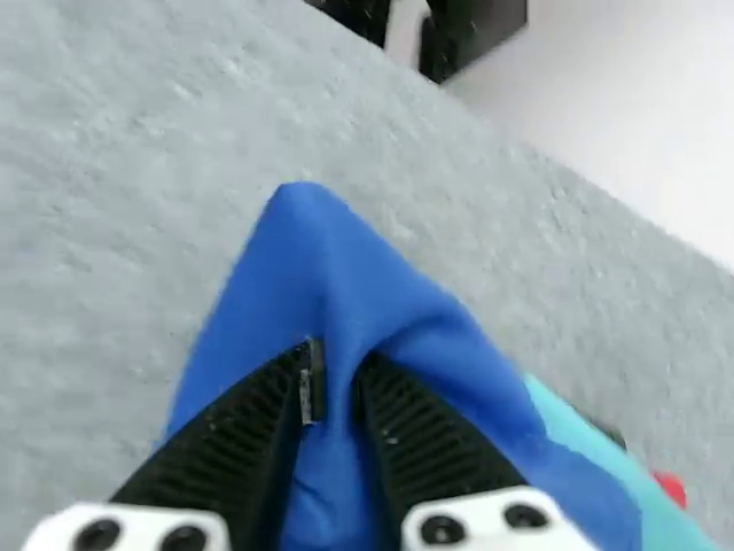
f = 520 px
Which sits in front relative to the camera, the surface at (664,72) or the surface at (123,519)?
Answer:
The surface at (123,519)
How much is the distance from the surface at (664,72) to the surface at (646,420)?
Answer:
0.430 m
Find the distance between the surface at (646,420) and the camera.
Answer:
0.375 m
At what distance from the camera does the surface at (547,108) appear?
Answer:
0.745 m
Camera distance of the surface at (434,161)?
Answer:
0.338 m
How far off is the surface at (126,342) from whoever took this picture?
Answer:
0.226 m
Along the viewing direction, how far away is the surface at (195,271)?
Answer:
0.247 m
